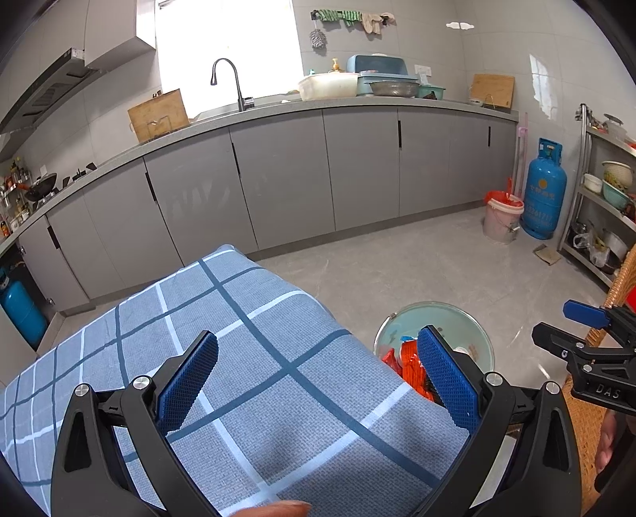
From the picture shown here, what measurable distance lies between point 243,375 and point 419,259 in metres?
1.10

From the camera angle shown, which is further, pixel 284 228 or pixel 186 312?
pixel 284 228

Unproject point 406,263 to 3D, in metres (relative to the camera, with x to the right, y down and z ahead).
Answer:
(0.450, 0.009, 1.162)

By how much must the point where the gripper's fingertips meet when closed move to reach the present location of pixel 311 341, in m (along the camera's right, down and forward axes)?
(-0.004, 0.061, 0.154)

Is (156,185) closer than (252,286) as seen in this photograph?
No

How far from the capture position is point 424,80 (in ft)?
3.64

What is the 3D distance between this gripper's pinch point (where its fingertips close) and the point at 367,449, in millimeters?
147

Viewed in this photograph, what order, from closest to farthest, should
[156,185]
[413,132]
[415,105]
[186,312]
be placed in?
[186,312] < [156,185] < [415,105] < [413,132]

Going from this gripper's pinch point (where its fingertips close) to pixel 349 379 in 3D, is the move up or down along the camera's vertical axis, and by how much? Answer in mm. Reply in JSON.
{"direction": "down", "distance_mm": 88}

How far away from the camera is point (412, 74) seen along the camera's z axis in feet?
4.55

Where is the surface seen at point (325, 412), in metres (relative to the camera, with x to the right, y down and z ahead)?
(0.010, 0.148, 0.209)

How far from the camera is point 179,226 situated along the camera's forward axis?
106.9 cm

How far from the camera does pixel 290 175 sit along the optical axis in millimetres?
1100

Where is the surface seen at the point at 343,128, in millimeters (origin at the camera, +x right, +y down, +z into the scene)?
(133, -625, 1031)

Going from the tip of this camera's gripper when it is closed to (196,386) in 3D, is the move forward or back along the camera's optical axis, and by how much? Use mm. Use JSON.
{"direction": "back", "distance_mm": 55}

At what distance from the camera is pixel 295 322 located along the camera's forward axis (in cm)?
31.2

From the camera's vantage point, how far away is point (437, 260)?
1.14 metres

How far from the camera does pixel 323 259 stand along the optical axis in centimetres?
127.5

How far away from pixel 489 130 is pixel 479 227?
70.3cm

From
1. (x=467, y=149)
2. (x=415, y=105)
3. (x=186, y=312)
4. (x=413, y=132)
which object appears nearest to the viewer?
(x=186, y=312)

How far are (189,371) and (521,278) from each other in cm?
138.4

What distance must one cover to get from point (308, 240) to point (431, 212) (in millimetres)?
816

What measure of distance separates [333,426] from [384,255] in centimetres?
111.3

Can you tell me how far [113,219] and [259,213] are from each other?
0.79 metres

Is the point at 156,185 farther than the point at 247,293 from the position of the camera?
Yes

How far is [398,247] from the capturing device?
4.188 feet

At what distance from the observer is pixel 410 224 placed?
4.760ft
